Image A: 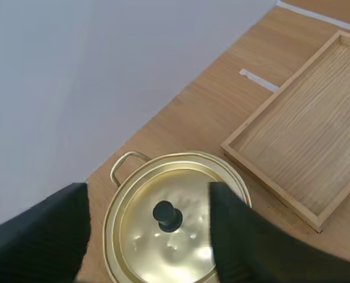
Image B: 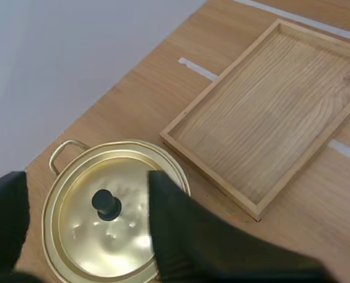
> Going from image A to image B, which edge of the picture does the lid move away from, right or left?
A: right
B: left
A: right
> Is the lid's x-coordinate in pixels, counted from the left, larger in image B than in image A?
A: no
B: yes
A: no
